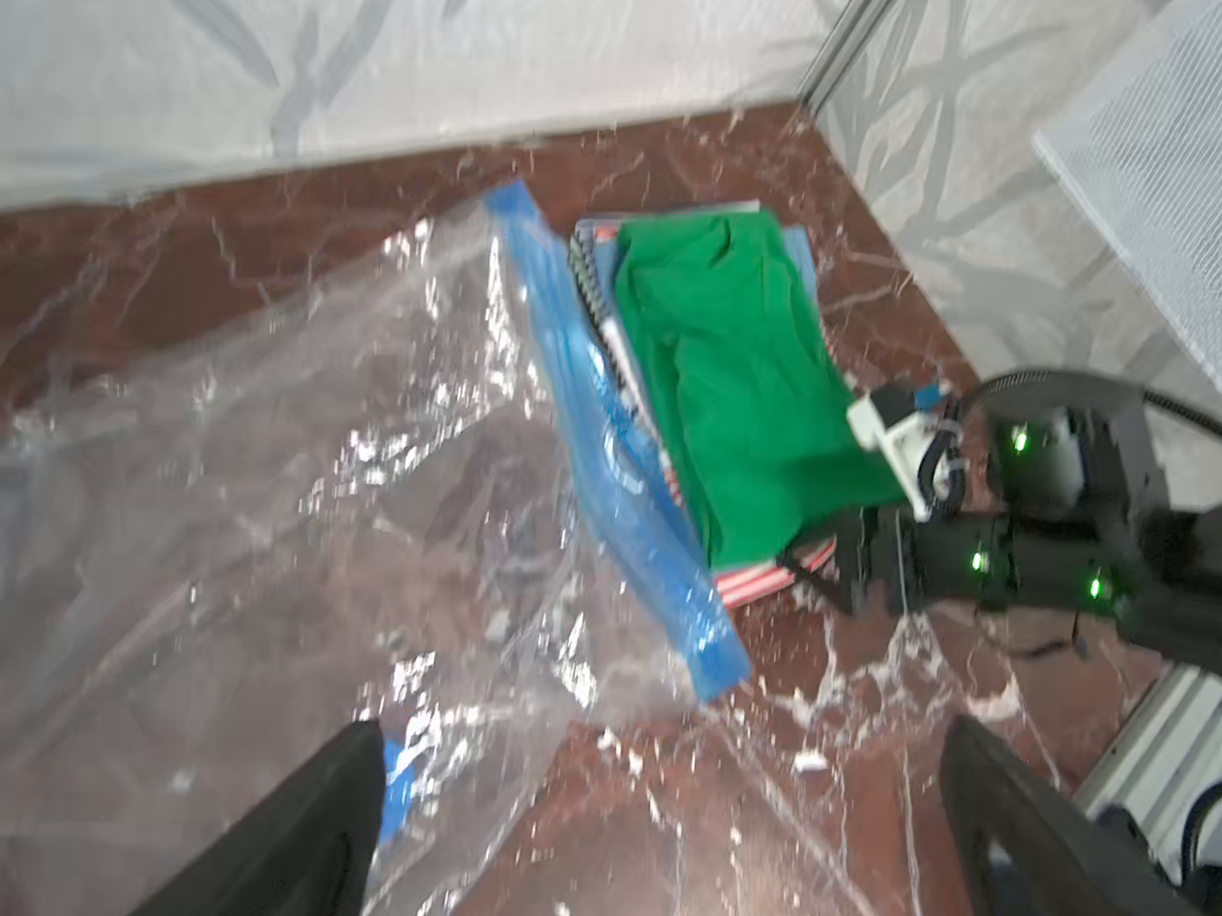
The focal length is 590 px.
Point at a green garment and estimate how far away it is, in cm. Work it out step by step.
Pixel: (749, 394)
Edge pixels: (663, 217), (805, 525)
Apparent size = √((805 − 663)² + (525 − 217)²) = 339 px
Physical size ≈ 25.9 cm
Depth = focal length × physical size / apparent size = 590 × 25.9 / 339 = 45.1 cm
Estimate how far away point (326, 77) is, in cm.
45.5
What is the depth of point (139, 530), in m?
0.34
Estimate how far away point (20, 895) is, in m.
0.28
